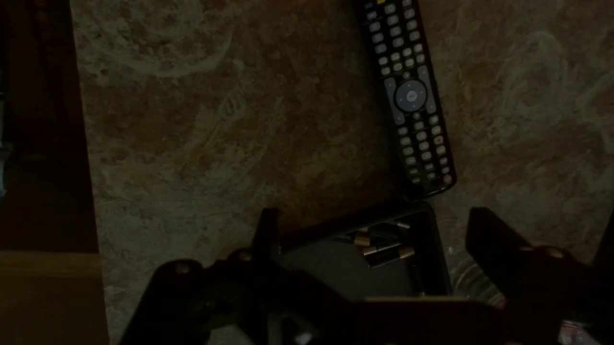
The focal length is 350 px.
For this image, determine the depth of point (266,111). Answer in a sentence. The depth of point (266,111) is 309 millimeters.
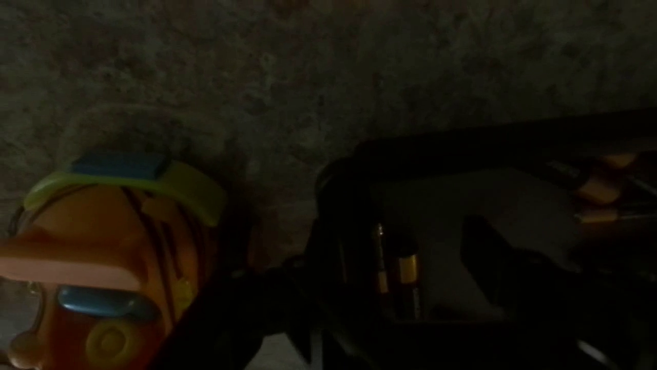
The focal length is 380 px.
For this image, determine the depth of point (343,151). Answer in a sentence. The depth of point (343,151) is 158 millimeters.
